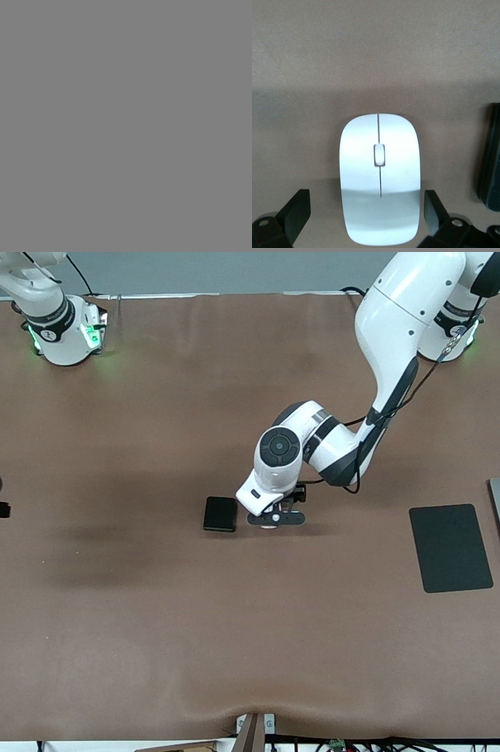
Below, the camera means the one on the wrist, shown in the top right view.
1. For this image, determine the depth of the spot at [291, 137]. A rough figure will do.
16 cm
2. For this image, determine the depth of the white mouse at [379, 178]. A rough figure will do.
14 cm
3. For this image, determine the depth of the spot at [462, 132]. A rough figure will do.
15 cm
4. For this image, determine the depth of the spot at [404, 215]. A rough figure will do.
14 cm
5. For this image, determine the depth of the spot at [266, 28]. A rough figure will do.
14 cm
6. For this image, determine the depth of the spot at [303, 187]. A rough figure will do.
17 cm
